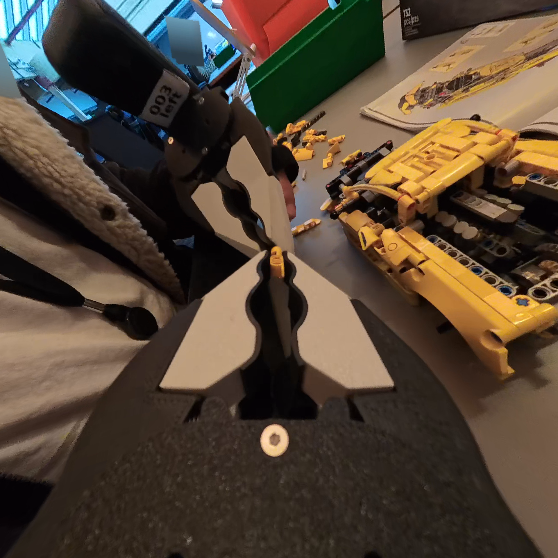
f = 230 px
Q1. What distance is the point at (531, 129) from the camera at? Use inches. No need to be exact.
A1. 7

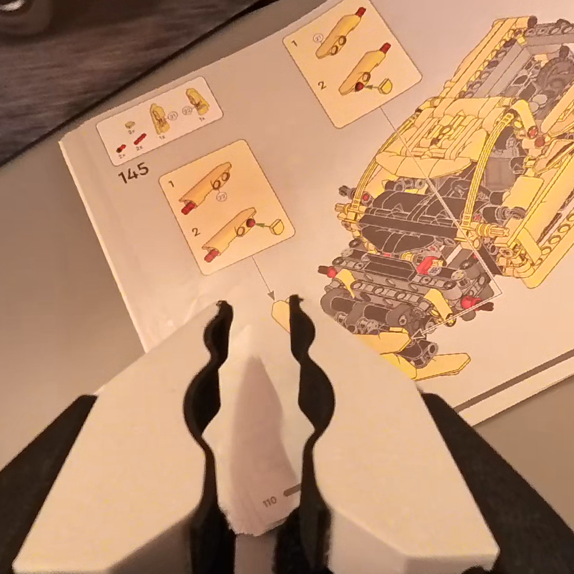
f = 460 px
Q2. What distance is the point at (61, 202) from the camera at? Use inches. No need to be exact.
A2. 8

